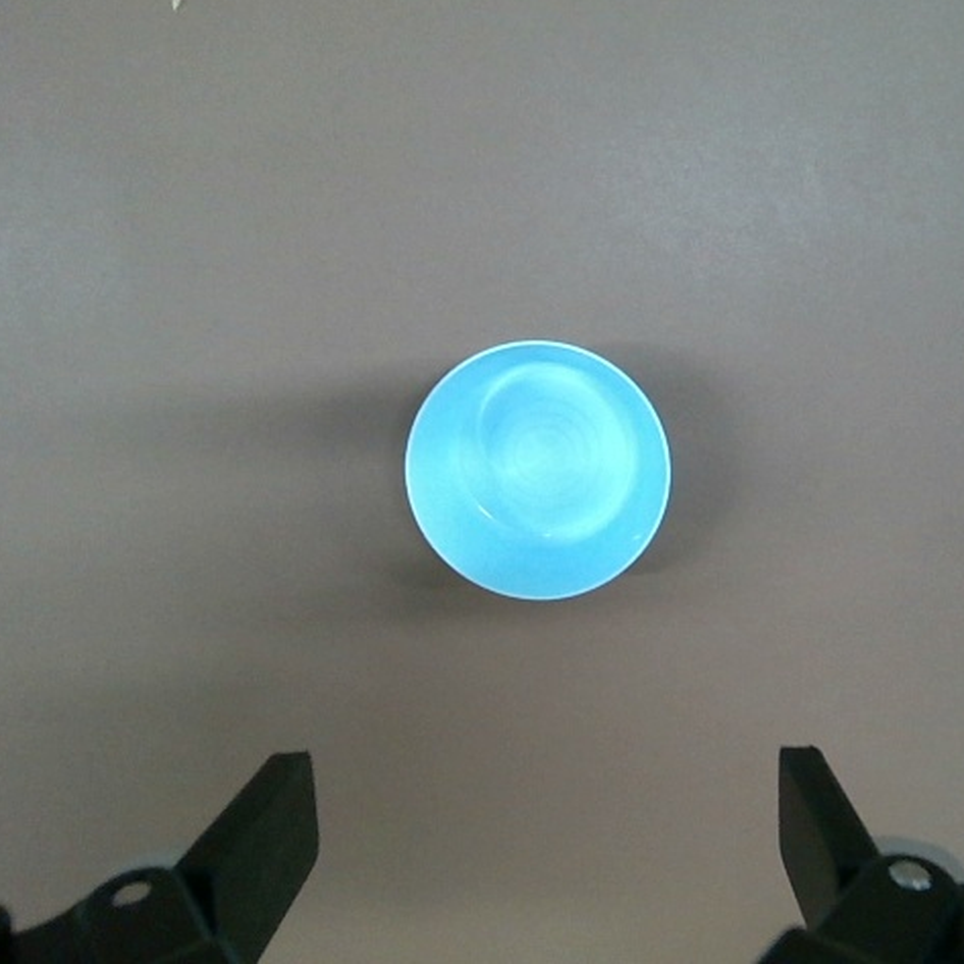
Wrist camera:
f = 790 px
Measured from the fingertips, the blue bowl at x=539, y=469 is 248 millimetres away.
